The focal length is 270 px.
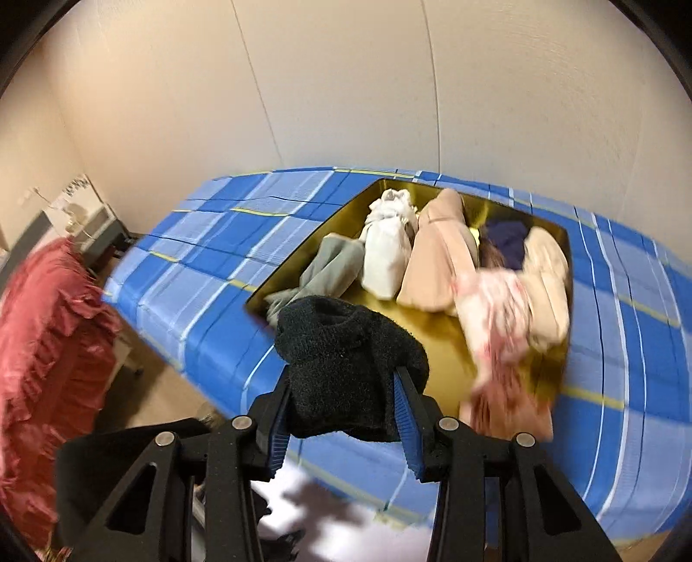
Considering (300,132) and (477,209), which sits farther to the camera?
(300,132)

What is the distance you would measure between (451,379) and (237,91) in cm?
74.2

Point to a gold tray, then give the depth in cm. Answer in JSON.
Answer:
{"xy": [441, 346], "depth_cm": 24.4}

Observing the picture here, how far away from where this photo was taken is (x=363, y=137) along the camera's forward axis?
1.546ft

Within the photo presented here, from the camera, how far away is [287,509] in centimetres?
36.3

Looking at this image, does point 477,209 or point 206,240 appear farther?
point 206,240

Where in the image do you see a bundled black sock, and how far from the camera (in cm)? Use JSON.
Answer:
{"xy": [346, 368], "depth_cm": 10.2}

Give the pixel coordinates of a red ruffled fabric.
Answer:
[43, 359]

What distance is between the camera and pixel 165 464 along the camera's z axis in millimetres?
48

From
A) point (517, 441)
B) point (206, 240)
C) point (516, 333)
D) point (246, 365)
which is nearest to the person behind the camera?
point (517, 441)

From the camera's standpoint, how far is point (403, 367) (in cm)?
10.9

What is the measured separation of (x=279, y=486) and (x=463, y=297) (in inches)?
17.83

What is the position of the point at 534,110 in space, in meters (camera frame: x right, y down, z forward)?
(0.311, -0.309, 0.265)

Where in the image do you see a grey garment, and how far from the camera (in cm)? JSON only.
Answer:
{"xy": [328, 273], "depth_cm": 27.7}

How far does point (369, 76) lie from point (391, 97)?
0.059 metres

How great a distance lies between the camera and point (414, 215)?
293mm

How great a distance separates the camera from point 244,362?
272 mm

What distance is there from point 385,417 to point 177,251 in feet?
1.748

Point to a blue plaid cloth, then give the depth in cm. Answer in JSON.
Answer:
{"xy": [207, 277], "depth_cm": 38.1}

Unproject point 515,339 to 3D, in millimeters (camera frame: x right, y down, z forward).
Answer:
(131, 31, 172)

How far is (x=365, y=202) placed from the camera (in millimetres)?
358

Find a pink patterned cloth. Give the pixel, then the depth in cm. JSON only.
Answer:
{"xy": [497, 320], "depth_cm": 18.3}

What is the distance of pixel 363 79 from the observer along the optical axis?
369mm
